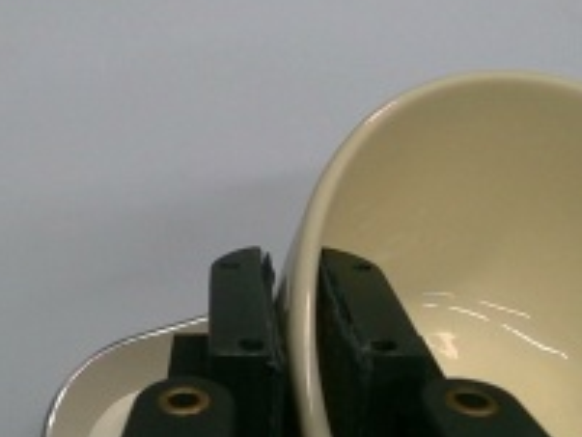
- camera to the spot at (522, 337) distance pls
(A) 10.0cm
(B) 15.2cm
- B
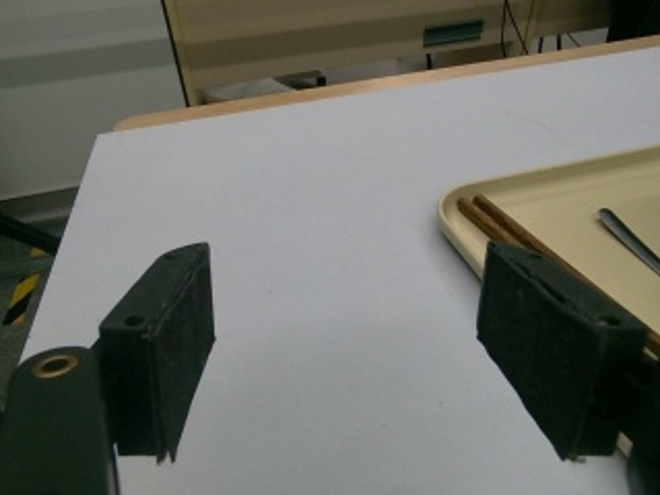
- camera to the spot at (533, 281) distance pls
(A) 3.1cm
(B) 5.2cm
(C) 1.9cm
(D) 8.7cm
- D
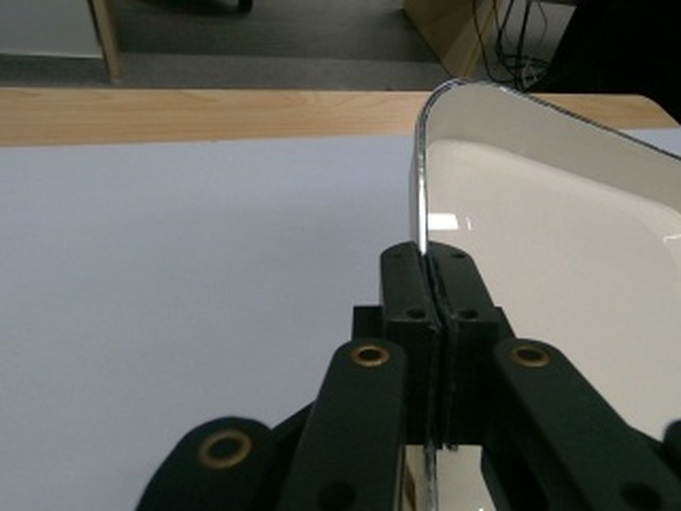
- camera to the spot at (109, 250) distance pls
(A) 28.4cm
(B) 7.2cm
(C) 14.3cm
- A
